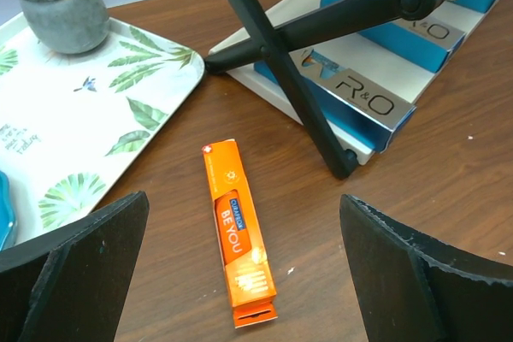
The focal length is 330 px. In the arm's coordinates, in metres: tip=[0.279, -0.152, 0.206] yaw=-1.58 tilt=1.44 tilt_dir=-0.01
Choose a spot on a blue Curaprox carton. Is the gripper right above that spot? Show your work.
Blue Curaprox carton: at (425, 42)
Where the gripper would land: (250, 284)
Offset right in the picture ~ 0.211 m
Offset up in the picture ~ 0.267 m
Picture right, in the arm's axes = (cos(yaw), sin(yaw)) = (cos(-1.58), sin(-1.58)) = (-0.009, -1.000)
Picture up, in the arm's axes = (-sin(yaw), cos(yaw)) = (1.000, -0.009)
Move = offset right * picture right + offset up * picture up = 0.211 * (-0.009, -1.000) + 0.267 * (1.000, -0.009) = (0.265, -0.213) m
New position = tip + move = (0.279, -0.152) + (0.265, -0.213) = (0.544, -0.365) m
Distance to move = sqrt(0.265**2 + (-0.213)**2) = 0.340 m
Lined up (within 0.02 m)? 0.340 >= 0.02, so no
